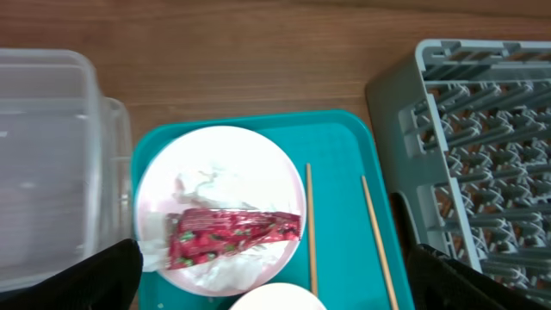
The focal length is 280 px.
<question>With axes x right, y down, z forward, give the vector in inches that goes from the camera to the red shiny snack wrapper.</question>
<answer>(-2.3, 2.9, 10.6)</answer>
